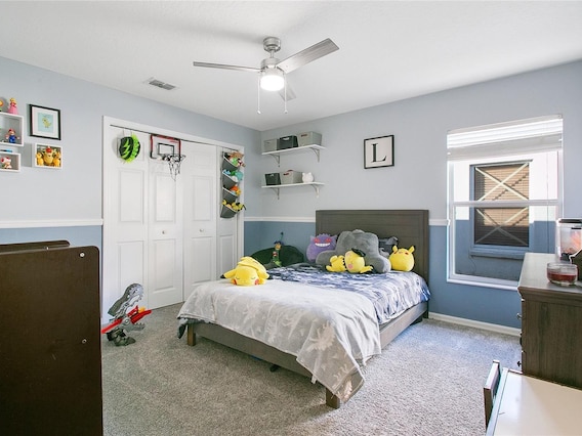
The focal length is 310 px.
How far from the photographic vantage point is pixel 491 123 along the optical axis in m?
3.20

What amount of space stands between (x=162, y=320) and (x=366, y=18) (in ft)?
11.4

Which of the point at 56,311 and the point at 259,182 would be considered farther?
the point at 259,182

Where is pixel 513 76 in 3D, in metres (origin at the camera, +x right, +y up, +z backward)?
(2.18, 1.39, -3.08)

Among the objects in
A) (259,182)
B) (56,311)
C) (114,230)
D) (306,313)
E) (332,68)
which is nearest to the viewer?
(56,311)

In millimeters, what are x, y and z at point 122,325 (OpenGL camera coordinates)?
(-1566, -1004, -2886)

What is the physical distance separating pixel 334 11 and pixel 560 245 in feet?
6.53

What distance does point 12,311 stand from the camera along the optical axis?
0.87 meters

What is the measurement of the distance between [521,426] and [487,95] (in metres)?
3.29

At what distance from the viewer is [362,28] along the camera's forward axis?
2307 mm

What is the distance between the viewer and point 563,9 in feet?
6.84

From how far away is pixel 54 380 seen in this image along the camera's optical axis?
936 mm

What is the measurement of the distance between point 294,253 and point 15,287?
3.76 meters

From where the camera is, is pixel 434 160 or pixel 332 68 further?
pixel 434 160

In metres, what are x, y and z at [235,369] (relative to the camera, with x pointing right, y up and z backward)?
(-0.43, -1.16, -2.38)

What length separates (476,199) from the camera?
3575 millimetres

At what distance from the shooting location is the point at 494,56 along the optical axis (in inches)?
106

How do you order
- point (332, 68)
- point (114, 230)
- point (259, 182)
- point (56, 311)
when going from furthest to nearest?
point (259, 182) > point (114, 230) > point (332, 68) > point (56, 311)

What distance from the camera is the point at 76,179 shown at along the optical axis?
3.19 m

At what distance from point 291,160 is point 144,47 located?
2.65m

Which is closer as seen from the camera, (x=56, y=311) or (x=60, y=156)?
(x=56, y=311)

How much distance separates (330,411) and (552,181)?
2947 millimetres

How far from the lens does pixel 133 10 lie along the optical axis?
2.10 metres
